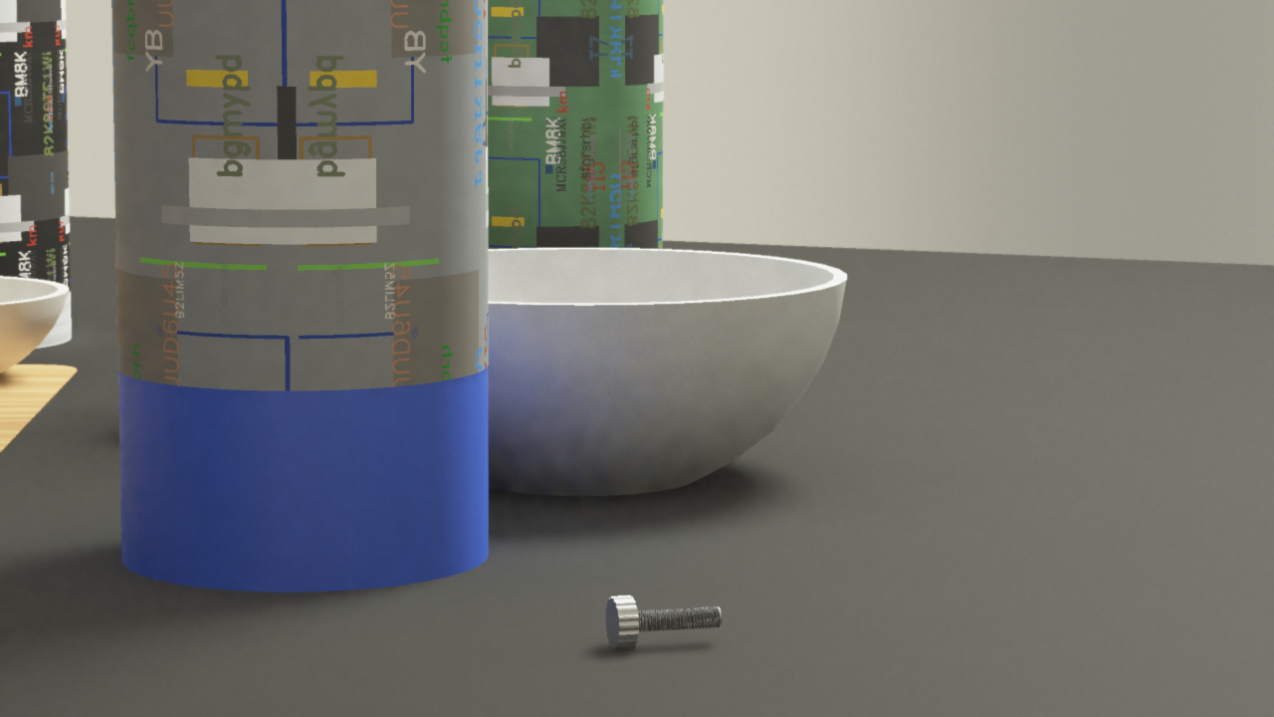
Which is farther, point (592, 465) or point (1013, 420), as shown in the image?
point (1013, 420)

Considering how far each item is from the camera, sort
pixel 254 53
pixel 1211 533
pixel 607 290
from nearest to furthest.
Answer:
1. pixel 254 53
2. pixel 1211 533
3. pixel 607 290

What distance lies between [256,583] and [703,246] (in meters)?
0.696

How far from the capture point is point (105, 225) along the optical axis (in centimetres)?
142.8

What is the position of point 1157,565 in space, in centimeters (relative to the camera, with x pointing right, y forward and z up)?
(10.7, 69.5, -4.3)

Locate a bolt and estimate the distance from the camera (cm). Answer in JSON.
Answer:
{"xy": [635, 622], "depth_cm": 61.0}

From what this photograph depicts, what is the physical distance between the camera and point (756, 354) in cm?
75.2

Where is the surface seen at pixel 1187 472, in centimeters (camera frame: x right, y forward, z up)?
(13.2, 80.9, -2.7)

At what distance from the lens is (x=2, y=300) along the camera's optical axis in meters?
0.986

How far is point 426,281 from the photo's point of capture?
2.190 ft

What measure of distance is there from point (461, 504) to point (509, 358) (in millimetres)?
64

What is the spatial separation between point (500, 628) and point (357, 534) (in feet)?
0.157

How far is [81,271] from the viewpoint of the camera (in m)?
1.248

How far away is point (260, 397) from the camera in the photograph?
2.164 ft

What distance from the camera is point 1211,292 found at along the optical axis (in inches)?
46.91

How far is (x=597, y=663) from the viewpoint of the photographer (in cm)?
60.2

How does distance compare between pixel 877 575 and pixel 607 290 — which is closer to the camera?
pixel 877 575

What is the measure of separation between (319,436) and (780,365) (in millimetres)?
138
